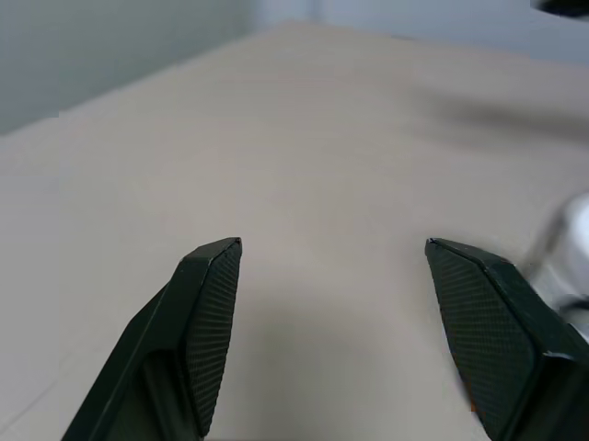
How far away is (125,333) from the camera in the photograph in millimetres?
64

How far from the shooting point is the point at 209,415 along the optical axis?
72 mm

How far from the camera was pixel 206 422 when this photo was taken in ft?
0.231

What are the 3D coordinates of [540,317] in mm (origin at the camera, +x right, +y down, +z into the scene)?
(43, 17, 62)

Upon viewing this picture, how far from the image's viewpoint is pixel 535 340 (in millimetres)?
59

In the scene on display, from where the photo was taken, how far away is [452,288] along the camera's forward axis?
8.7 centimetres

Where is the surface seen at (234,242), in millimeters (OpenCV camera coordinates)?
(-16, 5, 98)

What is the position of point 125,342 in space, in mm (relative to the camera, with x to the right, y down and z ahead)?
(-29, 21, 62)

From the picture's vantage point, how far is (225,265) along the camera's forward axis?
8.5cm

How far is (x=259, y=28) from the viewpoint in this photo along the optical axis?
897 millimetres

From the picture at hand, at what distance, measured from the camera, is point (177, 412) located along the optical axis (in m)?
0.064

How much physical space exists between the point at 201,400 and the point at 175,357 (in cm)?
1.4

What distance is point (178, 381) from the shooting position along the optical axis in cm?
6.2
